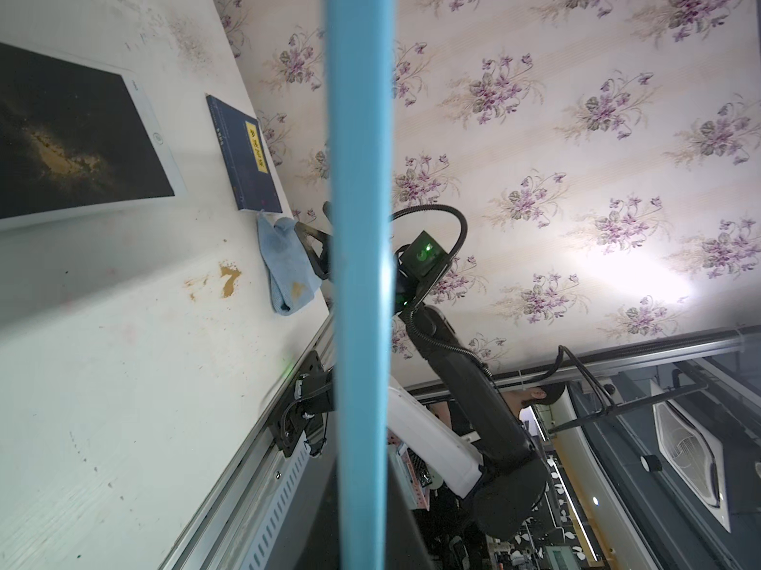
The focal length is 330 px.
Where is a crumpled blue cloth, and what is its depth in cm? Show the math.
Location: (286, 261)
Edges: (281, 217), (301, 308)
Size in pixels = √((301 − 281)² + (308 − 217)²) = 93 px
Actual size ≈ 17.0 cm
Distance = focal length × actual size / size in pixels = 330 × 17.0 / 93 = 60.3 cm
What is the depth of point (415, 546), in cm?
6.1
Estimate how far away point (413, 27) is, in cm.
68.6
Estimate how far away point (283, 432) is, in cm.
49.5
